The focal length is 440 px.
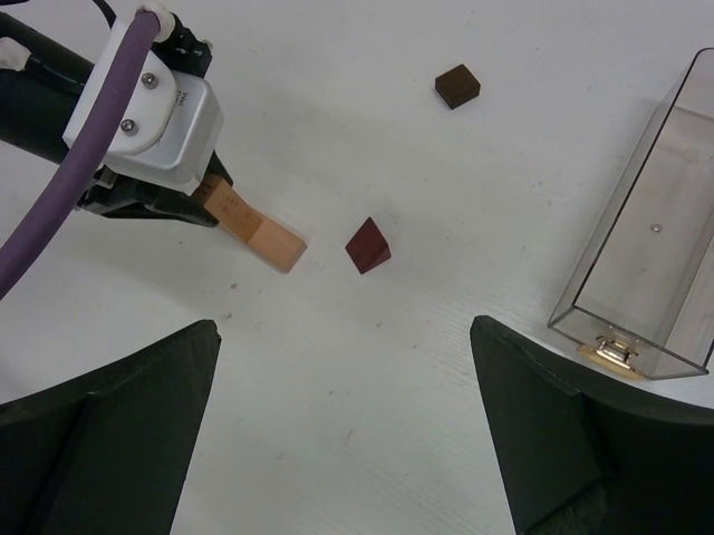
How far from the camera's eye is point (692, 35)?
38.1 cm

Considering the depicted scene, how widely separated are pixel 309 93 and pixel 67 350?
1.059ft

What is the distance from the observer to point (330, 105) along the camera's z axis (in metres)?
0.418

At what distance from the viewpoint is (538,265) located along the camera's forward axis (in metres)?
0.342

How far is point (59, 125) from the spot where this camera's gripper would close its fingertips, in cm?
17.1

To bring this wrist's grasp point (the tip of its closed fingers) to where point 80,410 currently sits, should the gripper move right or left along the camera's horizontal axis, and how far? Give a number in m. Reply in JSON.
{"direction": "left", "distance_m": 0.044}

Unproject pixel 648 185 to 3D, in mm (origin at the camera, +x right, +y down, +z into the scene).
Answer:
(230, -68, 347)

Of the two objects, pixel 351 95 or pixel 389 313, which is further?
pixel 351 95

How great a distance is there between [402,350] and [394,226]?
0.338 feet

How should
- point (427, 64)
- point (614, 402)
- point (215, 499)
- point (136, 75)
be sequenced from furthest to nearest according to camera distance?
point (427, 64), point (215, 499), point (136, 75), point (614, 402)

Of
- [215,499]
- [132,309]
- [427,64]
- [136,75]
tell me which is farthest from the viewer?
[427,64]

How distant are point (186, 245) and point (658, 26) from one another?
1.528 ft

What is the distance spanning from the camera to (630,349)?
0.911 ft

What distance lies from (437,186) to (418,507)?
0.248m

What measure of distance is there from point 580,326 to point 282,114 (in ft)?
1.046

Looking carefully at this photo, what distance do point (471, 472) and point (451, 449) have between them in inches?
0.77

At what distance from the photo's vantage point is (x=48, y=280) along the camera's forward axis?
0.409 m

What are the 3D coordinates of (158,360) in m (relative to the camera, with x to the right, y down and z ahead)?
(-0.048, 0.022, 0.106)

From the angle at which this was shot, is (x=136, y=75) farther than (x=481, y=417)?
No

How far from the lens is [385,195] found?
380 millimetres

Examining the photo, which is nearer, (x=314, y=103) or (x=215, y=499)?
(x=215, y=499)

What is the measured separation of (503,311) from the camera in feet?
1.100

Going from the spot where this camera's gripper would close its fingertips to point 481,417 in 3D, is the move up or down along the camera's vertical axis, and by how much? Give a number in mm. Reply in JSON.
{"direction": "down", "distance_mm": 86}

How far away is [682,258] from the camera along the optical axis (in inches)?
12.85

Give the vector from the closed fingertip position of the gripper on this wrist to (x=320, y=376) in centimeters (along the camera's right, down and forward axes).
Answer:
(-2.5, 6.3, 19.3)

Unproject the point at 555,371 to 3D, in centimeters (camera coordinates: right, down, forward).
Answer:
(4.2, 2.1, 9.3)

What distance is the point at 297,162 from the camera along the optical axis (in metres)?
0.404
